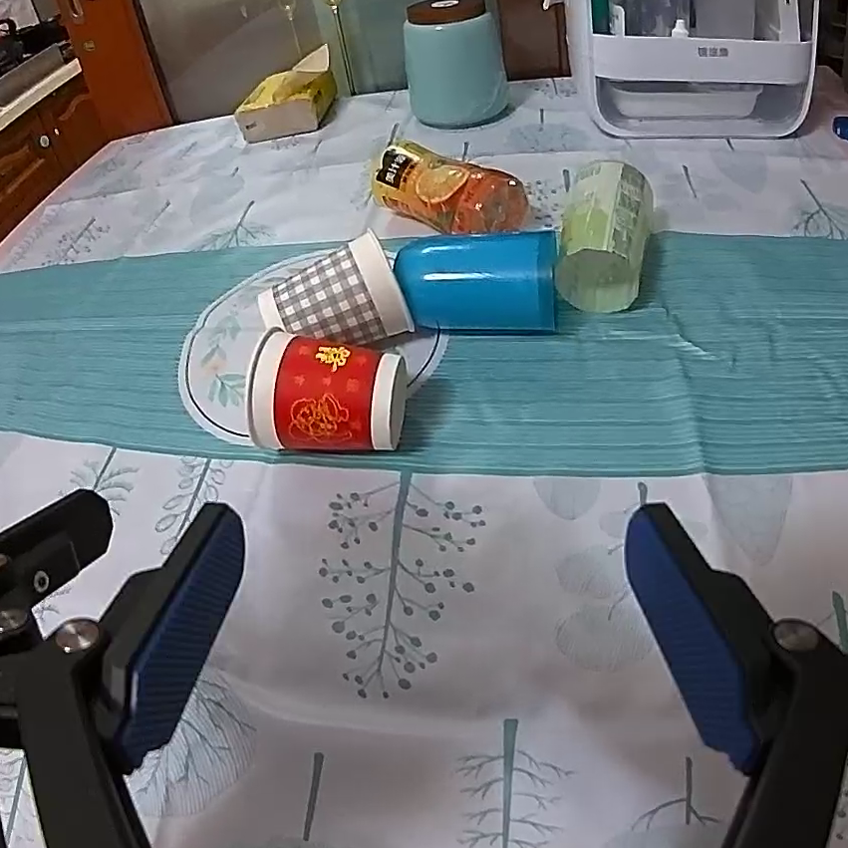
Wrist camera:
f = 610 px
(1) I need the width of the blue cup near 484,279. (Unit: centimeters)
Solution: 5.9 centimeters
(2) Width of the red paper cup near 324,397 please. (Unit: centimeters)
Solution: 5.9 centimeters
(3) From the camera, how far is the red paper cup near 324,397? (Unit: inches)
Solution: 12.3 inches
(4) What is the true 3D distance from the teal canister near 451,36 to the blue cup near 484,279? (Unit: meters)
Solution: 0.354 meters
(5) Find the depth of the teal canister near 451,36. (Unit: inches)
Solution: 22.7 inches
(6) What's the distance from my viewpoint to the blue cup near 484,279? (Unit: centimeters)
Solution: 36.4 centimeters
